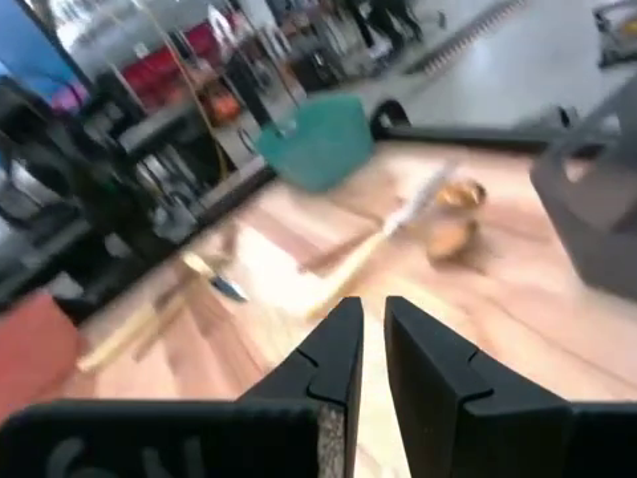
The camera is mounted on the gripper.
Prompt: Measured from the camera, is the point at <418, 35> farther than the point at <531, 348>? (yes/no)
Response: yes

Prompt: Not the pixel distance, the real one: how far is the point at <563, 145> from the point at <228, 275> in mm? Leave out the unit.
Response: 410

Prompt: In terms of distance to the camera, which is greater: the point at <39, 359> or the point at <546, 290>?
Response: point at <39, 359>

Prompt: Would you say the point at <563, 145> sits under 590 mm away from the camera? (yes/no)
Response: yes

